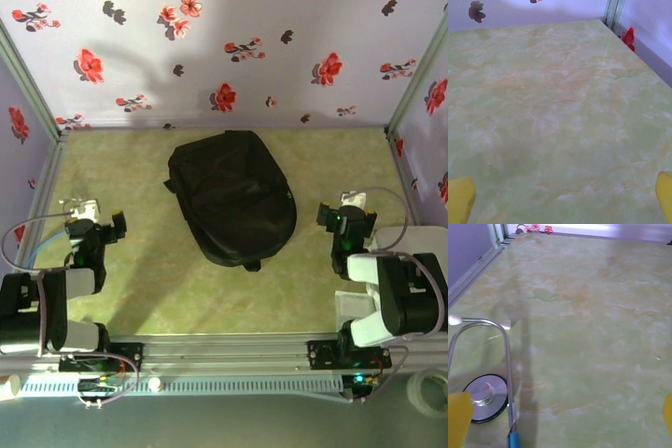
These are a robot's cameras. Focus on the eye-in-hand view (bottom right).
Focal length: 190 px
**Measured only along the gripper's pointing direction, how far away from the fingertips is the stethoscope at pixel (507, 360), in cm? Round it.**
Approximately 9 centimetres.

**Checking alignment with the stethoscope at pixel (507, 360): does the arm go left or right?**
Left.

